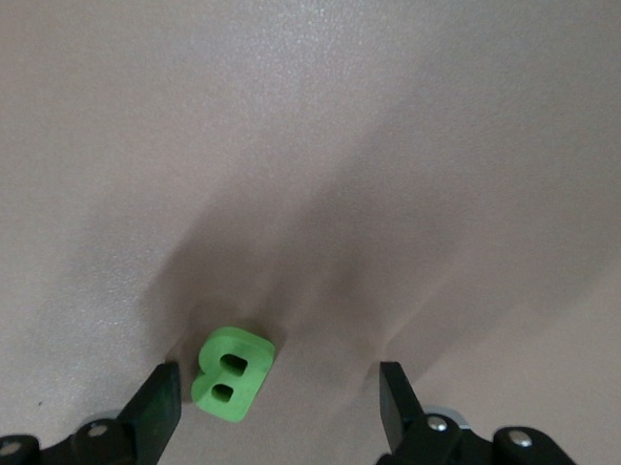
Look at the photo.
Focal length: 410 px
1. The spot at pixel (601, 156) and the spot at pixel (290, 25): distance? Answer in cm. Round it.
About 12 cm
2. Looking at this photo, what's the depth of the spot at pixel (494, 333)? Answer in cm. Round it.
About 15 cm
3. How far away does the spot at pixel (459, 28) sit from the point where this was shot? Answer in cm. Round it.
About 13 cm
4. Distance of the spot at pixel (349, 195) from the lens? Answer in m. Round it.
About 0.14 m
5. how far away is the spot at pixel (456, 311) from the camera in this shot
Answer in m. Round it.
About 0.15 m
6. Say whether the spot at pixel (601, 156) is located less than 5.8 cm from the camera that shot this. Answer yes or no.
No
